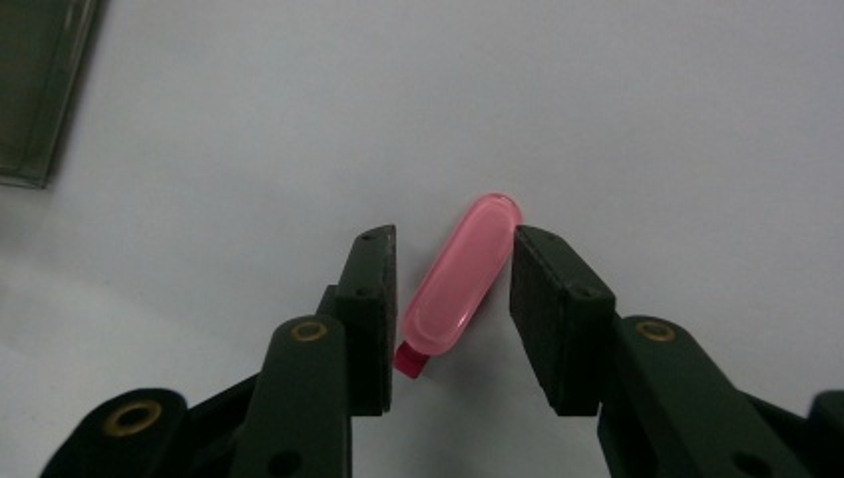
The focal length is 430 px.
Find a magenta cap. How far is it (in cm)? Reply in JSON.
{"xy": [460, 275], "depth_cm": 11.2}
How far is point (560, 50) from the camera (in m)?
0.115
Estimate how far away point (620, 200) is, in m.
0.114
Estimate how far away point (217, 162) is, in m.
0.126
